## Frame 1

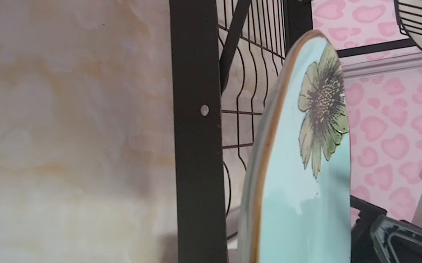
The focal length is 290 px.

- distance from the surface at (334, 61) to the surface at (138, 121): 7 inches.
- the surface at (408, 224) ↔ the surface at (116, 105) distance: 10 inches.
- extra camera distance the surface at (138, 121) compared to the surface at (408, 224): 2 inches.
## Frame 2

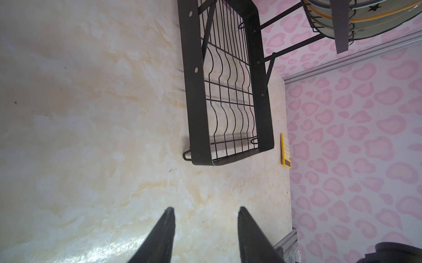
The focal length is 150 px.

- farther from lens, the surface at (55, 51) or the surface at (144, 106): The surface at (144, 106).
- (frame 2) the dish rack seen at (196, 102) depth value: 10 inches.
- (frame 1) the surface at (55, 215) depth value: 8 inches.
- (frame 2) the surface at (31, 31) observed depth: 6 inches.
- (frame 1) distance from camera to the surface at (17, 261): 7 inches.
